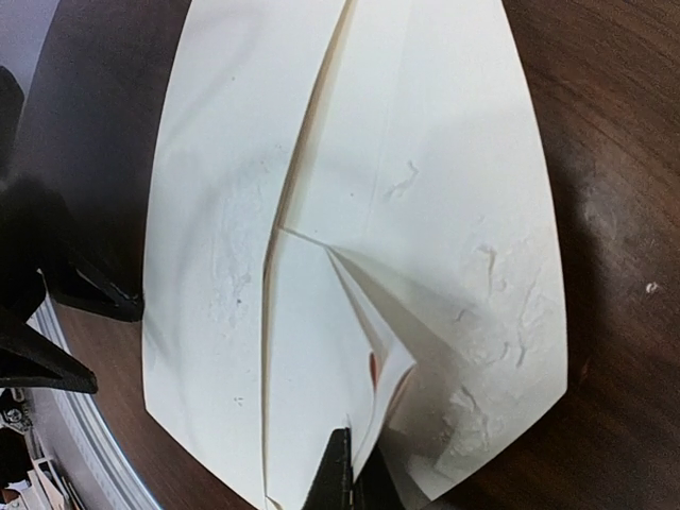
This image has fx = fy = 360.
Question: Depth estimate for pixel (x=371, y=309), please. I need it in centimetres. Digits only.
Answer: 9.2

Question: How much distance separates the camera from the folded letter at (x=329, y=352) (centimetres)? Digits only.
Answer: 10.0

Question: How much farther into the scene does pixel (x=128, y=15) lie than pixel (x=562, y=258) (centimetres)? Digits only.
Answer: 9.9

